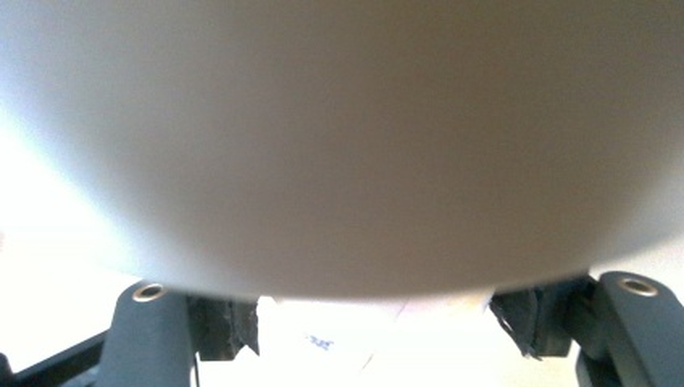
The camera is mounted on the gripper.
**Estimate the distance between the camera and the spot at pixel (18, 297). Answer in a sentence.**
Looking through the camera, the spot at pixel (18, 297) is about 22.9 centimetres away.

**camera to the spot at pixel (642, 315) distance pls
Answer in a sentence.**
From the viewpoint of this photo, the spot at pixel (642, 315) is 5.7 centimetres away.

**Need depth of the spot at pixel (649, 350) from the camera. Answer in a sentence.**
In camera coordinates, the spot at pixel (649, 350) has a depth of 5.1 centimetres.

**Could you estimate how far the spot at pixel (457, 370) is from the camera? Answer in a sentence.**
Along the camera's viewing axis, the spot at pixel (457, 370) is 17.9 centimetres out.

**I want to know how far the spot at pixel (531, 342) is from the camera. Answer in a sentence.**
From the viewpoint of this photo, the spot at pixel (531, 342) is 7.4 centimetres away.

